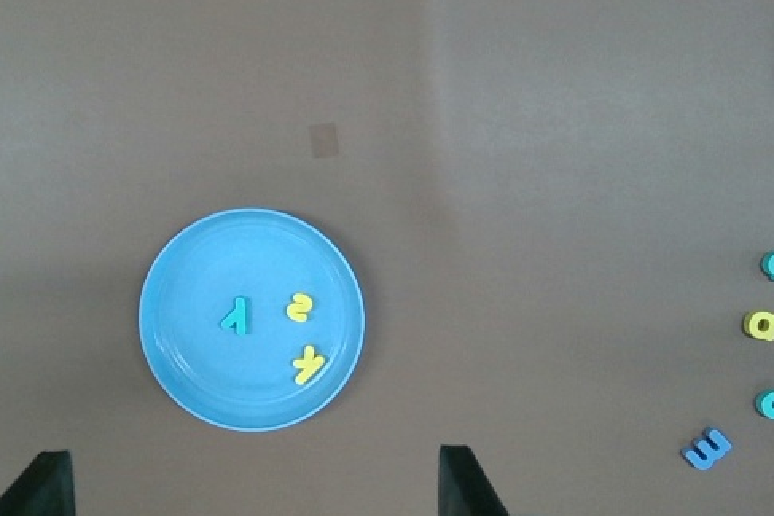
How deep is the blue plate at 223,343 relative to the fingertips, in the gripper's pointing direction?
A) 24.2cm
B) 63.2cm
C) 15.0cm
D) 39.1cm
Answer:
D
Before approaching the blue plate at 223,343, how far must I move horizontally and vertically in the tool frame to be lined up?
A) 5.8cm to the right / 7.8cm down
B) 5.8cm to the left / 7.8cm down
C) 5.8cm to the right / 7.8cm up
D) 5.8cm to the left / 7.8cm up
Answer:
B
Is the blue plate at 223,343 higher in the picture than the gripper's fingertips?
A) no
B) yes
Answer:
B
